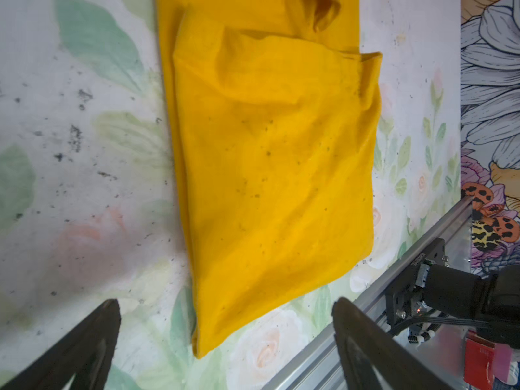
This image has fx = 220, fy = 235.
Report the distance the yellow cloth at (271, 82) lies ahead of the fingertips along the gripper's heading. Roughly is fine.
11 cm
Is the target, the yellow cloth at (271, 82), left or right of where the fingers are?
right
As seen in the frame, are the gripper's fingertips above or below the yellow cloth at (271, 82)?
below
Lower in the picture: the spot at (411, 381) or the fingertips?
the spot at (411, 381)
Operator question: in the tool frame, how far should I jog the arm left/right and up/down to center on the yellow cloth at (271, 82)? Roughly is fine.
right by 3 cm, up by 8 cm
